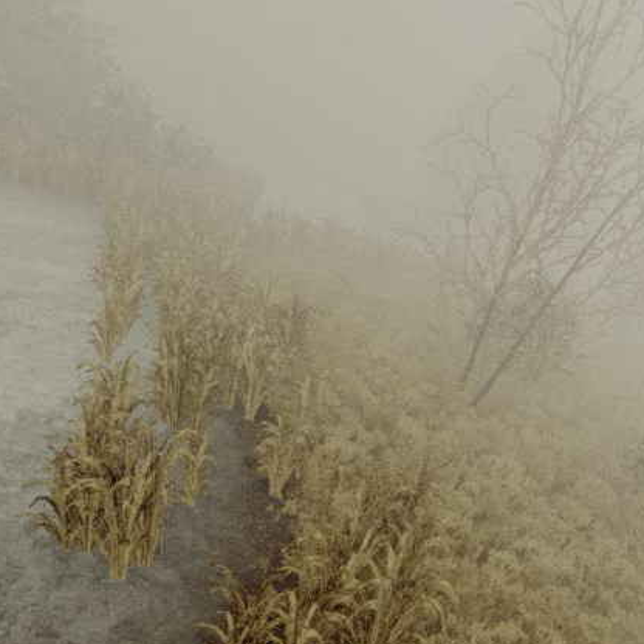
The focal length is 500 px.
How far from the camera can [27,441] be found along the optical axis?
7.70 m

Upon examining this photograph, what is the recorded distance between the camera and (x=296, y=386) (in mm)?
10432

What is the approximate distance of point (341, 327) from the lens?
13659 millimetres

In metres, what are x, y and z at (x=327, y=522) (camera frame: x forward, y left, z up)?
(6.59, -0.10, -2.76)

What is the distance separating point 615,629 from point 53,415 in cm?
882

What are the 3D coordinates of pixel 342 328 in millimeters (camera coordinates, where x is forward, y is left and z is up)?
(13452, -651, -242)

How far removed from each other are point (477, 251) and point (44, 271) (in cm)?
2944

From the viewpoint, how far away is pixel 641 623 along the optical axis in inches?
216

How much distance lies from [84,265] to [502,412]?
12291 mm

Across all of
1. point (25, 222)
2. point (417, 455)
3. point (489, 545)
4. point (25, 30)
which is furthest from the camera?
point (25, 30)

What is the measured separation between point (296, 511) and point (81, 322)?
726 cm

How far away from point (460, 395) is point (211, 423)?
5.86 metres

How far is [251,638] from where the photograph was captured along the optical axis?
13.0ft

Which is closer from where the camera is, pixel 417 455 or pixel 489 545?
pixel 489 545

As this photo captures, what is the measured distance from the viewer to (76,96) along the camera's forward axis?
1206 inches

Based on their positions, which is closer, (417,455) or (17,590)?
(17,590)

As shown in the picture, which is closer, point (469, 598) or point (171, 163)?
point (469, 598)

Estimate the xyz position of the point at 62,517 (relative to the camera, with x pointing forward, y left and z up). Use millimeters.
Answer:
(5796, 2836, -2216)

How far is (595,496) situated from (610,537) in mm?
1132

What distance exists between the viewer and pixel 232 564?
6.10 m

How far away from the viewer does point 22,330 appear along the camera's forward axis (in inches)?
430

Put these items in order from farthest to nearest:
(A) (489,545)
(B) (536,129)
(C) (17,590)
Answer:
(B) (536,129) > (A) (489,545) > (C) (17,590)
